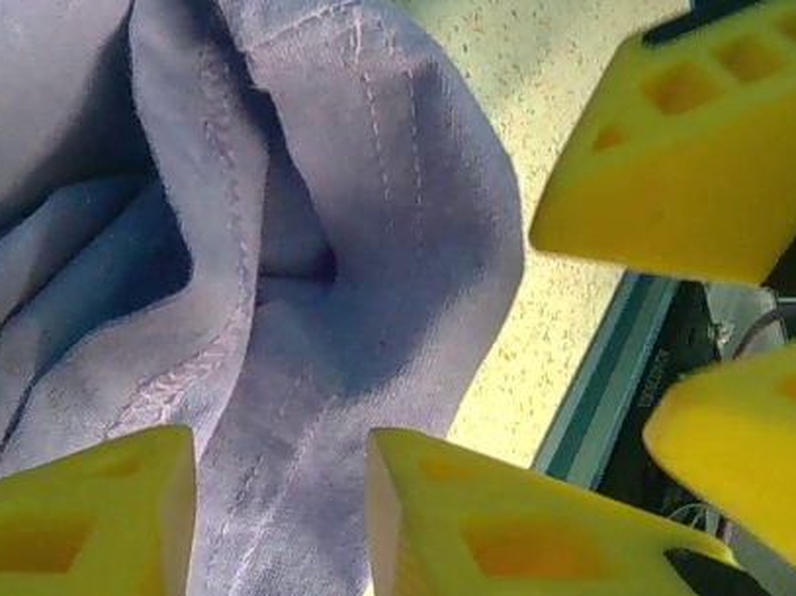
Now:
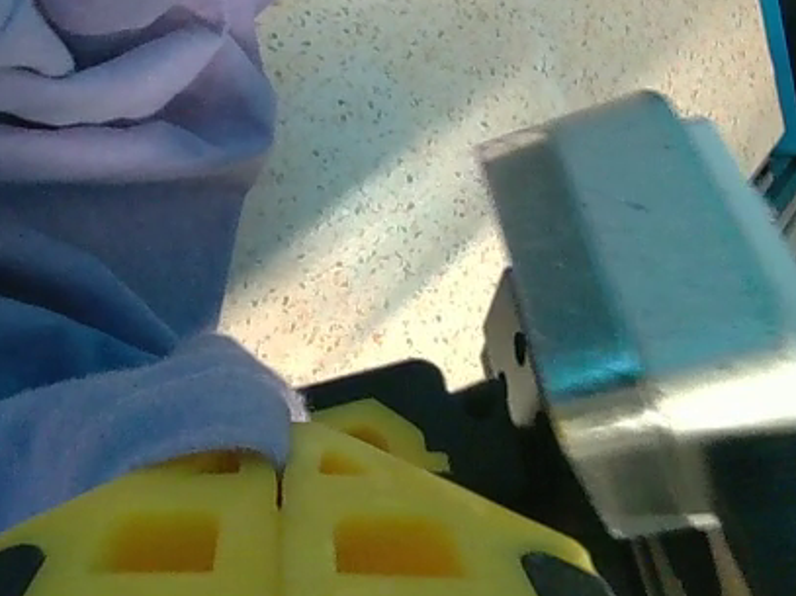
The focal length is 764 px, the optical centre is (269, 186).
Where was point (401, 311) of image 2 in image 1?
hidden
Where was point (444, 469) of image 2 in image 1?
moved
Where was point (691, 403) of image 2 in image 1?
out of view
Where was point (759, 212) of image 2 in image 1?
moved
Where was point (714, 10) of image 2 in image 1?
out of view
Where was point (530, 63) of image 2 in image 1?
out of view
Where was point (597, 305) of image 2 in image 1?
moved
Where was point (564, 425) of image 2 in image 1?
moved
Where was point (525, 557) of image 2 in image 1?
on the gripper
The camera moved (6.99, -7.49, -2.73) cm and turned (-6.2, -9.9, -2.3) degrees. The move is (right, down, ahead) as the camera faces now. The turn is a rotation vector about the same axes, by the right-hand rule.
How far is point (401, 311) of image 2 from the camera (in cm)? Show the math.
Match in image 1: hidden, so can't triangulate
Estimated depth ~ 28.6 cm
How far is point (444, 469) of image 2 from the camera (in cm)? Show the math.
Match in image 1: it moved, so can't triangulate
Estimated depth ~ 13.1 cm
